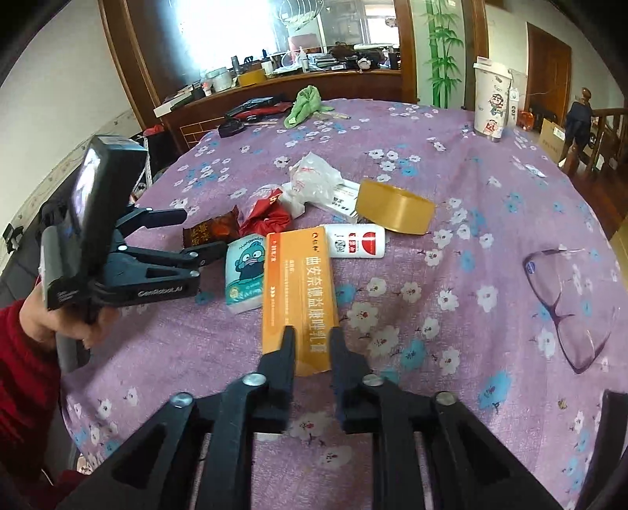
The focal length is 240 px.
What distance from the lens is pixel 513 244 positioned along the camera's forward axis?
0.610ft

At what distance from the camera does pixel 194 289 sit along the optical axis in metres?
0.168

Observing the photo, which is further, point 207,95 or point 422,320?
point 207,95

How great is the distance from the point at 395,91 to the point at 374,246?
0.738m

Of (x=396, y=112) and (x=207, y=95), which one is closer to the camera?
(x=396, y=112)

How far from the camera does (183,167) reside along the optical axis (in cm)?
44.4

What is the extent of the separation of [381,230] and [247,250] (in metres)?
0.119

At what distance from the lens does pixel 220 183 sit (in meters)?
0.351

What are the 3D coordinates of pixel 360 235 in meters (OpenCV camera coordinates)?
(0.042, -0.029, 0.195)

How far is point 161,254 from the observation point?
16.5 centimetres

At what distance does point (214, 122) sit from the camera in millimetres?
883

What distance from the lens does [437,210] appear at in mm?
238

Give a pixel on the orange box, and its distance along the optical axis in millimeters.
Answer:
[300, 290], 162 millimeters

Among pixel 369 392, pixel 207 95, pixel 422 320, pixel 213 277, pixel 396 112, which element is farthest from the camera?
pixel 207 95

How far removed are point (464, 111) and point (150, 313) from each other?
806mm

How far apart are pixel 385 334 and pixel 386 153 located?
0.287 meters

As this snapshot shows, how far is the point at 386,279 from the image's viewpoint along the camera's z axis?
0.198 metres

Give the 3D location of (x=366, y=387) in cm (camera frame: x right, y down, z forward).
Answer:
(1.9, 4.0, 7.4)
